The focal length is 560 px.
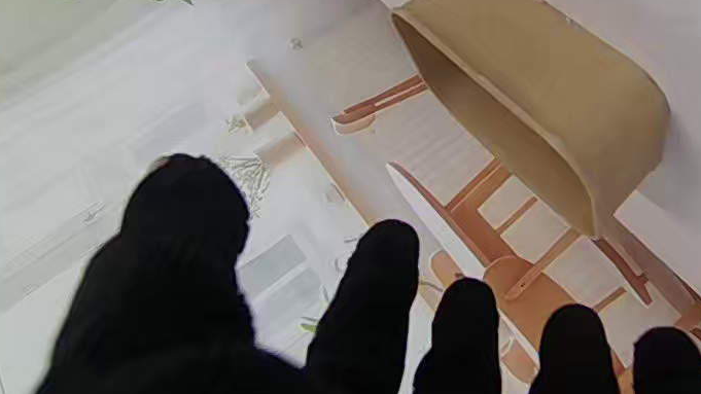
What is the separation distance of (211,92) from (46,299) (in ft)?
0.94

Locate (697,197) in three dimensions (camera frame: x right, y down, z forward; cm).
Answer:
(18.1, 0.0, 26.9)

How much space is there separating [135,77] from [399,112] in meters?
0.36

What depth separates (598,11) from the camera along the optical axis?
0.23 meters

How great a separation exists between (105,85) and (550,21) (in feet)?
2.16

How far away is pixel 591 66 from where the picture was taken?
9.48 inches

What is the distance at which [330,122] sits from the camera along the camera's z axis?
2.138 feet

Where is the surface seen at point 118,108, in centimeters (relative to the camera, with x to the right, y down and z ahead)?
(-28.4, -11.3, 74.8)

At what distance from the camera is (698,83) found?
203mm

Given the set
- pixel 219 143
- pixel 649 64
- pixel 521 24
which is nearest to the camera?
pixel 649 64

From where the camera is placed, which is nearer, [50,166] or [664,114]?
[664,114]

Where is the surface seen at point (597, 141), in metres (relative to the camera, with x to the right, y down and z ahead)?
(0.108, -0.024, 0.232)

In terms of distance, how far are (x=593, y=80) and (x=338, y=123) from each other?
42.9 centimetres

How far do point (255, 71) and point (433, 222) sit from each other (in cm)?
31.0

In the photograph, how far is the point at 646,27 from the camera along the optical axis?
0.21m

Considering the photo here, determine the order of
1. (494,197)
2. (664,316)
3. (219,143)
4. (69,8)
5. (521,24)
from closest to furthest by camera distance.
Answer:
(521,24)
(664,316)
(494,197)
(219,143)
(69,8)

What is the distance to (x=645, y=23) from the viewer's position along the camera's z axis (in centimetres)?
20.5

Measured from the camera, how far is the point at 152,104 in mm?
736

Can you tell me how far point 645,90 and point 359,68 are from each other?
0.47 m

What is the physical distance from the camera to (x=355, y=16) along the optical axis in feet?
2.29

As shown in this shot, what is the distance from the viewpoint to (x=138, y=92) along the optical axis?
2.462ft

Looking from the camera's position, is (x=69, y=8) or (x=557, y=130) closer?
(x=557, y=130)

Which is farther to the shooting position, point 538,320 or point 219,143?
point 219,143
